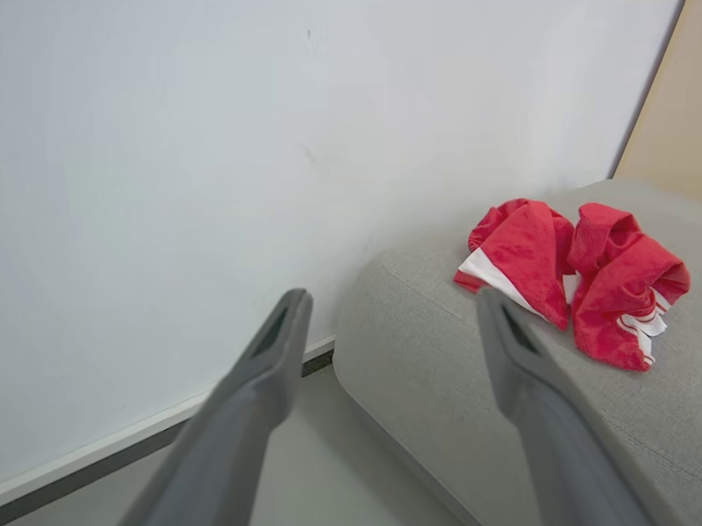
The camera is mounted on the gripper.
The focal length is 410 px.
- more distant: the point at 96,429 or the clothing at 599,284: The point at 96,429
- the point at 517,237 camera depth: 0.49 m
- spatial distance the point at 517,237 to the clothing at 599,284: 0.11 m
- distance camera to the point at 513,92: 0.86 m
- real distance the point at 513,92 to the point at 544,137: 0.25 m
